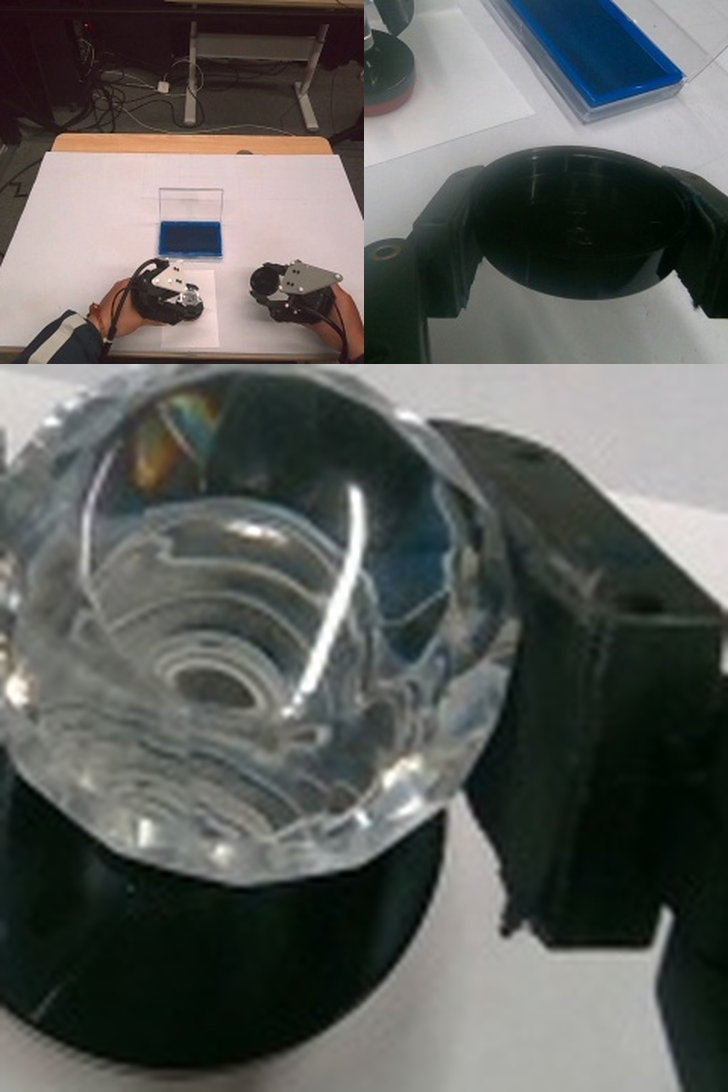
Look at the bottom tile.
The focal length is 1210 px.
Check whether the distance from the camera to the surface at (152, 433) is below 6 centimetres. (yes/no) No
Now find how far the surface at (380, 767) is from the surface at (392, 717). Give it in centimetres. Straight line: 0.4 centimetres.
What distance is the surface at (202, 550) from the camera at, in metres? Roughly 0.084 metres.
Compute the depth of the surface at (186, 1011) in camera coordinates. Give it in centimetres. It's roughly 11.0 centimetres from the lens.
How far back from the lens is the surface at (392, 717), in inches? That's 3.3 inches.
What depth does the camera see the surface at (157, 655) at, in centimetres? 8.2 centimetres from the camera.
